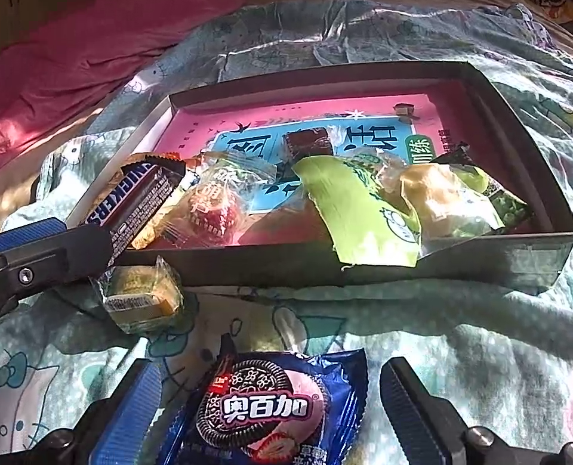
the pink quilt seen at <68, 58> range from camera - 55.4 cm
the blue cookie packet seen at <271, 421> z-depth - 12.4 cm
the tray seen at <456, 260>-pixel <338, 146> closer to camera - The tray seen at <456, 260>
